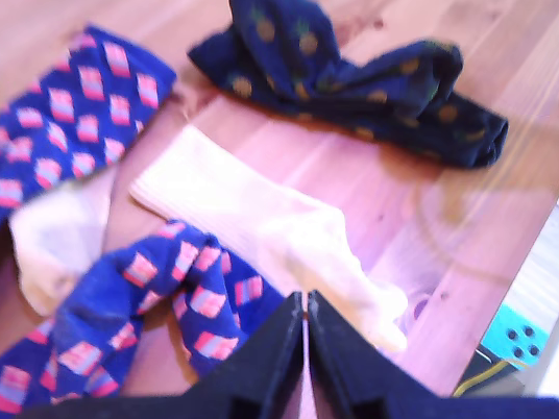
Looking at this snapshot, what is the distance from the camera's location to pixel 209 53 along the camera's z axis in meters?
0.383

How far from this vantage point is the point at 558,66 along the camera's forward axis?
0.454 m

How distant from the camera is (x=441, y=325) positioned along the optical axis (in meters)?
0.326

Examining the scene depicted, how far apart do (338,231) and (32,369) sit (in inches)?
7.90

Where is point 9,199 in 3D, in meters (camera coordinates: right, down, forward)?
(-0.161, -0.006, 0.287)

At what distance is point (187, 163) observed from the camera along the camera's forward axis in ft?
1.170

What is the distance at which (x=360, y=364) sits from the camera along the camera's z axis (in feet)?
0.294

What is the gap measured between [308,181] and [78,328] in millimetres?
196

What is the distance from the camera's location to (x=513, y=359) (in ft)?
3.424

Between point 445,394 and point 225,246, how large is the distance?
17.5cm

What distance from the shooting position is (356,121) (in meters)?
0.381

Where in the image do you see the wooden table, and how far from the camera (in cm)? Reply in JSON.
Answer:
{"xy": [43, 0], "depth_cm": 42.8}

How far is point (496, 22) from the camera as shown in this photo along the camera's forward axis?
18.64 inches

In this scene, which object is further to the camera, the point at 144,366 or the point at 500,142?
the point at 500,142

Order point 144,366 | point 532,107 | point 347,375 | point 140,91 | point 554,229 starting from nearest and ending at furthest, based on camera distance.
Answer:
point 347,375
point 144,366
point 140,91
point 532,107
point 554,229

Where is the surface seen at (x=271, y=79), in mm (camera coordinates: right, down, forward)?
(-6, -105, 381)

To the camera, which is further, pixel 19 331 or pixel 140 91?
pixel 140 91

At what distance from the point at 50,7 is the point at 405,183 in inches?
13.67

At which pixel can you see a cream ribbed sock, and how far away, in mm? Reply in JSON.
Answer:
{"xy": [272, 229], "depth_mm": 343}
